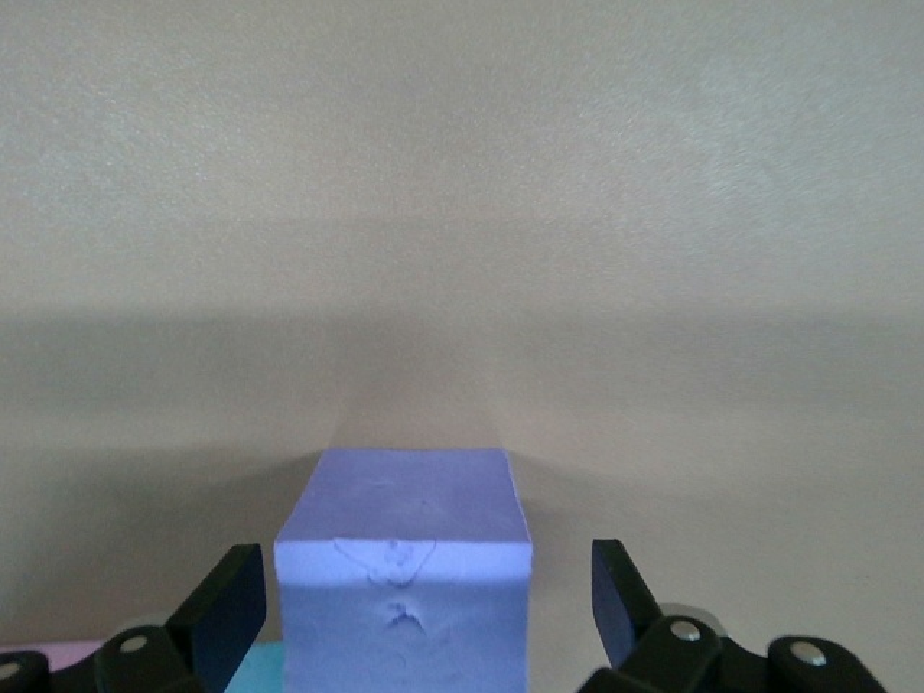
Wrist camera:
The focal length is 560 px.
Is the purple block at column 402, row 565 at a distance of less than 4 inches from the tips of the gripper fingers? (Y/N)
Y
